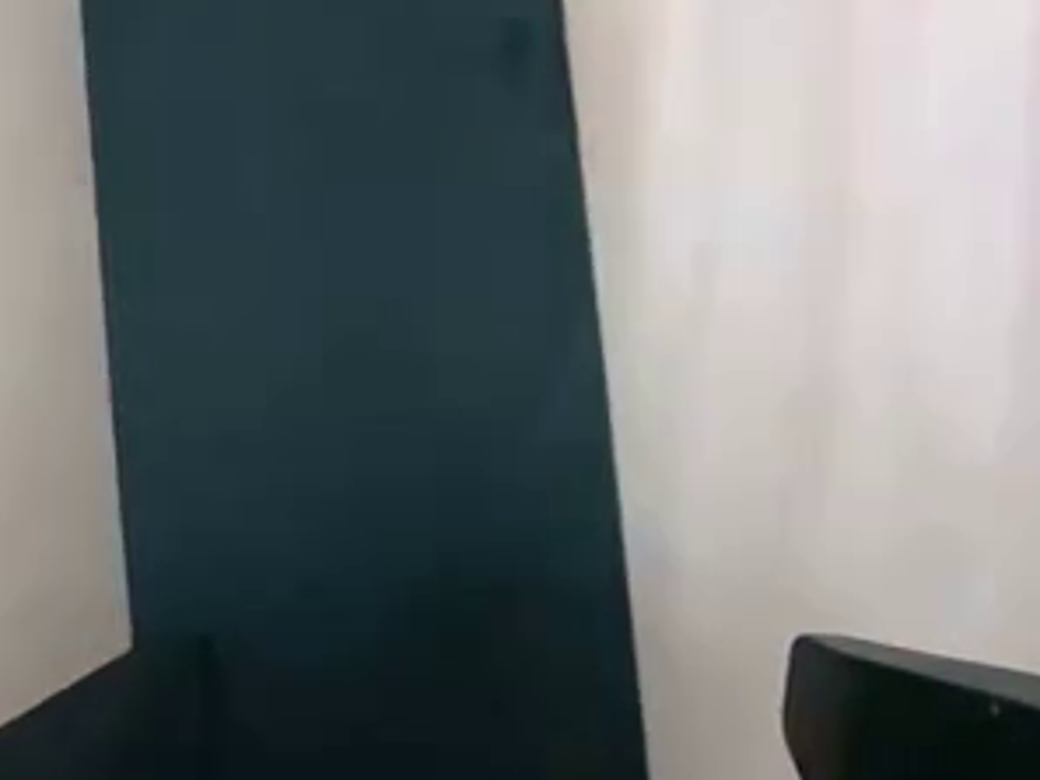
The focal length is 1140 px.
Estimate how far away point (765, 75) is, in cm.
12.5
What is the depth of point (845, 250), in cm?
12.4
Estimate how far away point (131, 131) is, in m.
0.116
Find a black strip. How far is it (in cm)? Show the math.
Pixel: (351, 285)
Edges: (122, 501), (611, 455)
Span in the image = √((611 - 122)² + (501 - 455)²) = 491 px
Real span ≈ 4.8 cm
Distance from the camera = focal length × real span / span in the image = 1140 × 4.8 / 491 = 11.1 cm
